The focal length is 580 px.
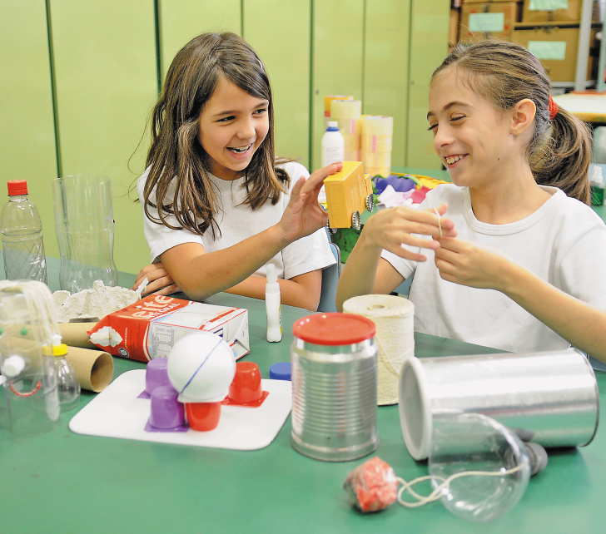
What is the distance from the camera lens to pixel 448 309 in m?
1.31

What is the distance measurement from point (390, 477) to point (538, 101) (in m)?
0.92

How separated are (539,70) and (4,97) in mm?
1813

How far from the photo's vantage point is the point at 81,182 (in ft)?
5.48

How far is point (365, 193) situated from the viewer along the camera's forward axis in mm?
1316

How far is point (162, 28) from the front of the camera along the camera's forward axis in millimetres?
2613

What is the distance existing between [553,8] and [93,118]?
395 centimetres

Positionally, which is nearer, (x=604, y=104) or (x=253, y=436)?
(x=253, y=436)

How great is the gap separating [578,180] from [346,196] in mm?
685

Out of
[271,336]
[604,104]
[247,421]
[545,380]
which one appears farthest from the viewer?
[604,104]

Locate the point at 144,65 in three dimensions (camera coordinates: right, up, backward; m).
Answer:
(-0.70, 0.89, -2.59)

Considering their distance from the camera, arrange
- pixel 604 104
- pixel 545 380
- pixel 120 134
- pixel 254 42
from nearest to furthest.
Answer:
pixel 545 380 < pixel 120 134 < pixel 254 42 < pixel 604 104

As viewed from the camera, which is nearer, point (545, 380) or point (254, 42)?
point (545, 380)

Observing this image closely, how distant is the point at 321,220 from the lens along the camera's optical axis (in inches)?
50.8

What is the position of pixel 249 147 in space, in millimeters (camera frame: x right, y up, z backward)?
(-137, 305, -1492)

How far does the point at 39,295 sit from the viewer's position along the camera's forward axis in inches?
31.2

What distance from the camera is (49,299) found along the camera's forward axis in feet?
2.64

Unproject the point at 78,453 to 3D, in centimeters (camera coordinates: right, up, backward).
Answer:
(-30, -25, -79)

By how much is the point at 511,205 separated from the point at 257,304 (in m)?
0.61

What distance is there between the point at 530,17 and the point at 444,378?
4.88 meters

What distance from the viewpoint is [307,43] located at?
11.5ft

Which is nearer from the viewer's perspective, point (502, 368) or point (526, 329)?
point (502, 368)

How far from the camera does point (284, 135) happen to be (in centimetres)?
349
